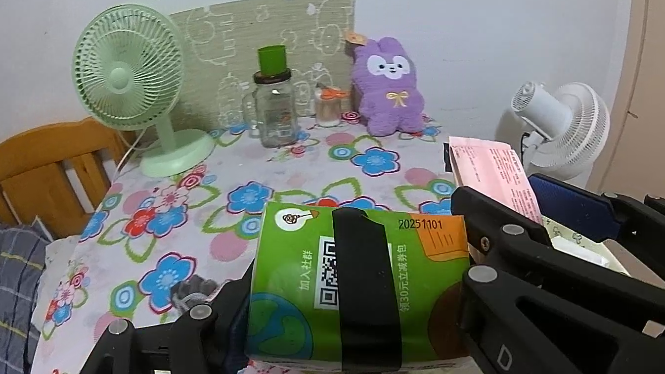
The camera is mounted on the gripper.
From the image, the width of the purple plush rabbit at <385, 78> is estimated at 121mm.
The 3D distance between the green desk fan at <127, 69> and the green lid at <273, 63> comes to 257mm.
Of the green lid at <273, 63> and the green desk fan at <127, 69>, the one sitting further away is the green lid.
